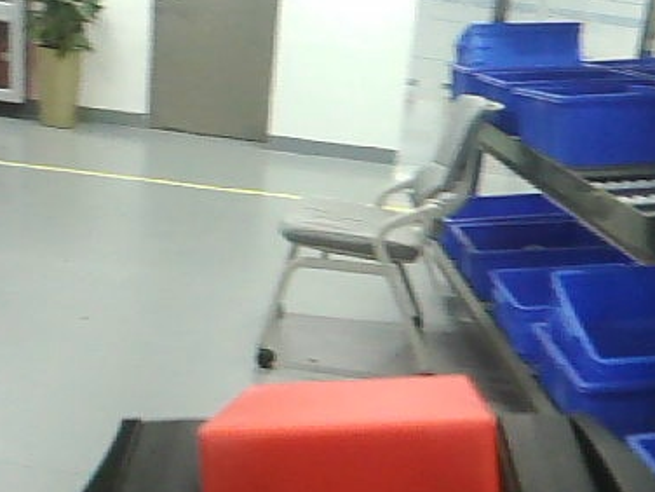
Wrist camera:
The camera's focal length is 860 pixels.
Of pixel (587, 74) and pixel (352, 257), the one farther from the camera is pixel (352, 257).
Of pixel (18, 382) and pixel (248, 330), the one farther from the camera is pixel (248, 330).
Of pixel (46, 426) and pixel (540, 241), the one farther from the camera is pixel (540, 241).
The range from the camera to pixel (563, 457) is 0.10 metres.
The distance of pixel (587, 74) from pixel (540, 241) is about 0.91 metres.
